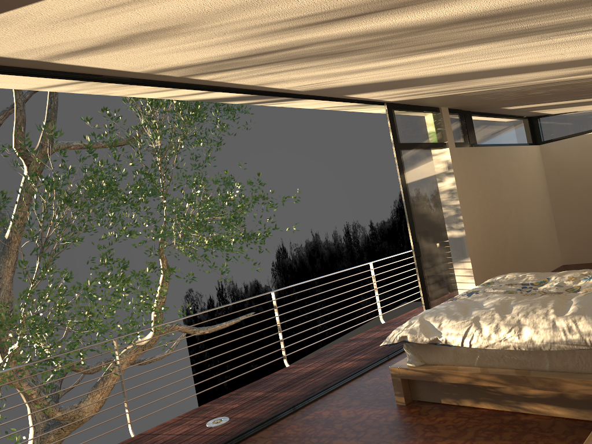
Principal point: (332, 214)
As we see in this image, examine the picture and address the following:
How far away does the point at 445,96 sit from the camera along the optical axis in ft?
17.1

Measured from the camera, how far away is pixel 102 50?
2.55m

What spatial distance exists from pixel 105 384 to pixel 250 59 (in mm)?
9342

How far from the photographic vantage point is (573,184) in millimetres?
8024

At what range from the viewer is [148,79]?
3350 millimetres

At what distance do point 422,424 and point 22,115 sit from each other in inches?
390

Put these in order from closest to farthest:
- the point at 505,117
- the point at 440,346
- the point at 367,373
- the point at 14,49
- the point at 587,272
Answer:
the point at 14,49 < the point at 440,346 < the point at 587,272 < the point at 367,373 < the point at 505,117

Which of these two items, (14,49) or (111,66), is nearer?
(14,49)

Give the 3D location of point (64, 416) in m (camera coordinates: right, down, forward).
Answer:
(-4.97, 3.76, 9.50)

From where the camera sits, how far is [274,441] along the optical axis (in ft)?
11.0

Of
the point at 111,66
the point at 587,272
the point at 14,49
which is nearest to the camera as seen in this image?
the point at 14,49

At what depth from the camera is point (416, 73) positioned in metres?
3.78

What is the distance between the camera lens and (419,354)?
3.53 metres

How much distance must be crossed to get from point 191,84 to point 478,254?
4.09 meters

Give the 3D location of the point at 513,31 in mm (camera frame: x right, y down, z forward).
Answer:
(967, -974, 2721)

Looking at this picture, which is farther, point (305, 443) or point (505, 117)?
point (505, 117)

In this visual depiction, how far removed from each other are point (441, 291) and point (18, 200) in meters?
9.30

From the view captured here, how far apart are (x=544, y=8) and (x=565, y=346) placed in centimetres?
178

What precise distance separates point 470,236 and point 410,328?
114 inches

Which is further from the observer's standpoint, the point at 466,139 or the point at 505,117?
the point at 505,117

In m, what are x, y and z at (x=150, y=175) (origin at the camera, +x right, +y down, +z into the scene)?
(-2.95, -0.63, 8.33)

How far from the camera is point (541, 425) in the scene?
289 cm

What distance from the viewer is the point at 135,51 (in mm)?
2614
